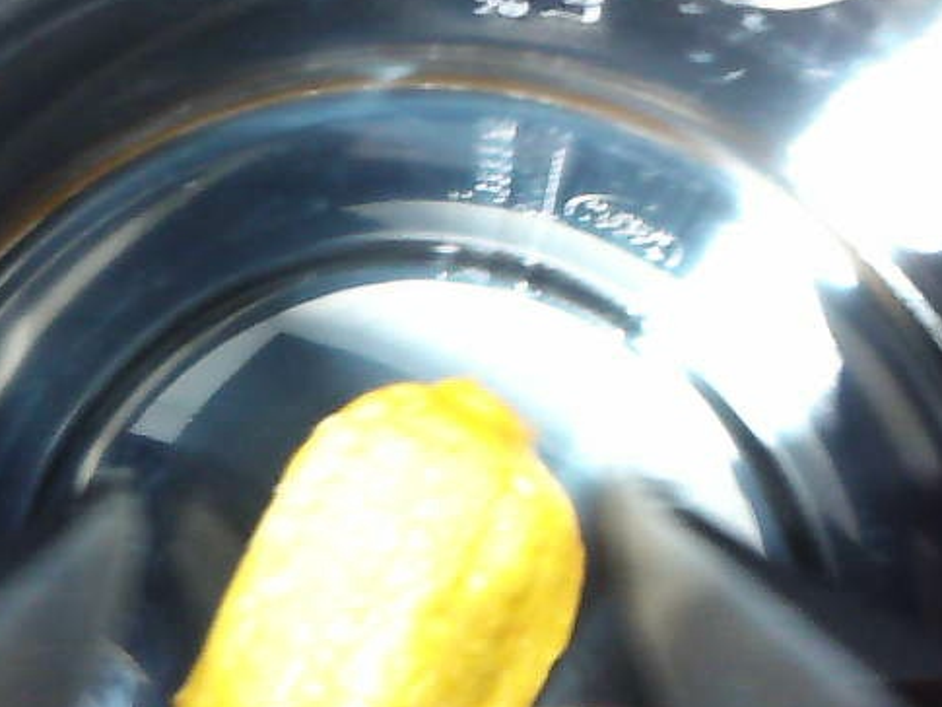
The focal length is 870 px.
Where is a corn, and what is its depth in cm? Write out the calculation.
Pixel: (408, 581)
Endpoints: (243, 556), (533, 698)
Apparent size = √((533 - 243)² + (698 - 556)²) = 323 px
Actual size ≈ 3.7 cm
Depth = focal length · actual size / apparent size = 870 · 3.7 / 323 = 10.0 cm
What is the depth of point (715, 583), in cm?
9.6
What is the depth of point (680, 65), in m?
0.11
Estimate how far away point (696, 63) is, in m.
0.10
